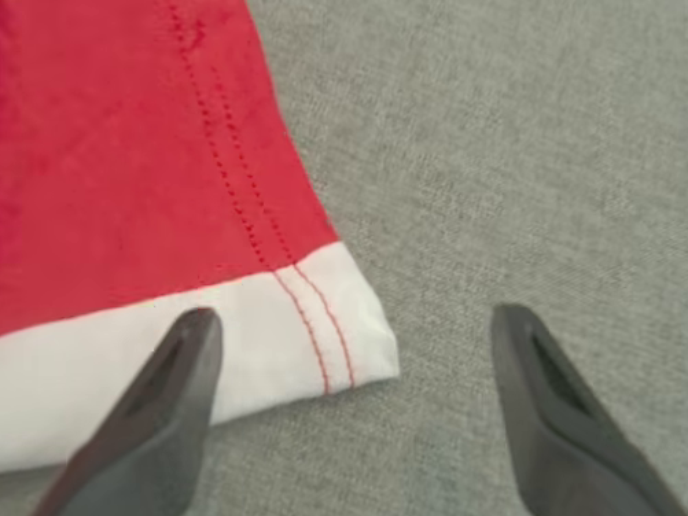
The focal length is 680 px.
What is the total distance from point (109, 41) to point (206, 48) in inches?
0.76

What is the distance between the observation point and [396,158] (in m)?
0.159

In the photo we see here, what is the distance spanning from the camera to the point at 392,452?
0.134 m

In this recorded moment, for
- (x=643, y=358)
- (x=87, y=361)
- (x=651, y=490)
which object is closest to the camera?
(x=651, y=490)

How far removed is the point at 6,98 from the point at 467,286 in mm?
101

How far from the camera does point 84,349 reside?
0.120 metres

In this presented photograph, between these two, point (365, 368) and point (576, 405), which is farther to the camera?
point (365, 368)

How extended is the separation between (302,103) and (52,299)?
72mm

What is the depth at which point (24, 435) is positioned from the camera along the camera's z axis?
11.3cm

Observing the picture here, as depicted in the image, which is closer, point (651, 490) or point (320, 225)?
point (651, 490)

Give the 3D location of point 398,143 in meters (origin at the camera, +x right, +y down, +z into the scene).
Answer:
(0.013, -0.027, 0.161)

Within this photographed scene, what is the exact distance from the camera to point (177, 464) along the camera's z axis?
8.5 cm

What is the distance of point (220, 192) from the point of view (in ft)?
0.439

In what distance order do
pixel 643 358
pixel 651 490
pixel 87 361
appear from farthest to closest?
pixel 643 358 → pixel 87 361 → pixel 651 490

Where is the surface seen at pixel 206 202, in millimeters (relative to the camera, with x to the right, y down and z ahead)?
(-27, -11, 132)

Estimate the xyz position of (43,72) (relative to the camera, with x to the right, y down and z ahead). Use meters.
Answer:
(-0.057, -0.035, 0.125)

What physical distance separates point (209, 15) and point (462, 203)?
70 millimetres

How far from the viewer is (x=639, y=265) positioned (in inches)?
6.53

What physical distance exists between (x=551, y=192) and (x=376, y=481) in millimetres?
83

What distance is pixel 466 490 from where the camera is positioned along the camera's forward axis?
13.5cm

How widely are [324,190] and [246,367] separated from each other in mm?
47

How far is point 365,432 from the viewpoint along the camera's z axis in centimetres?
13.4

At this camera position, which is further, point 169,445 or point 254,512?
point 254,512
